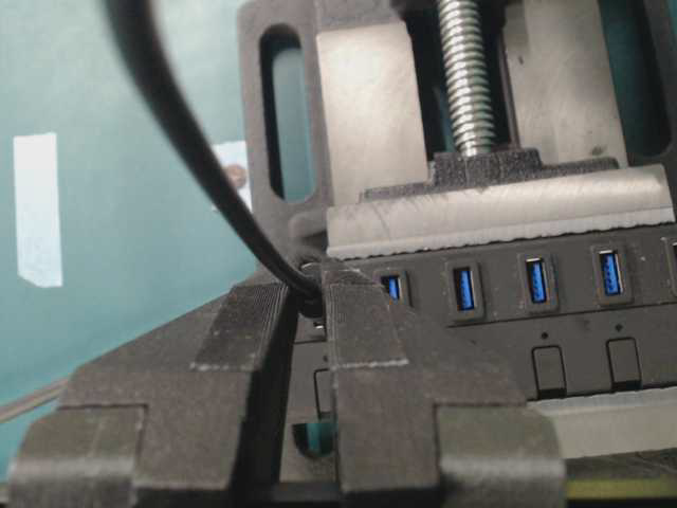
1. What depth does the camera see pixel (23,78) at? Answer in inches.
11.1in
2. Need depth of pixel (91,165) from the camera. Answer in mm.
274mm
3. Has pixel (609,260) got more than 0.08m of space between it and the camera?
Yes
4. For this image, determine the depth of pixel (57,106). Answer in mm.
279mm
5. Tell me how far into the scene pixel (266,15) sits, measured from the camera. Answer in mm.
267mm
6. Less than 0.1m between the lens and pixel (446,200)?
No
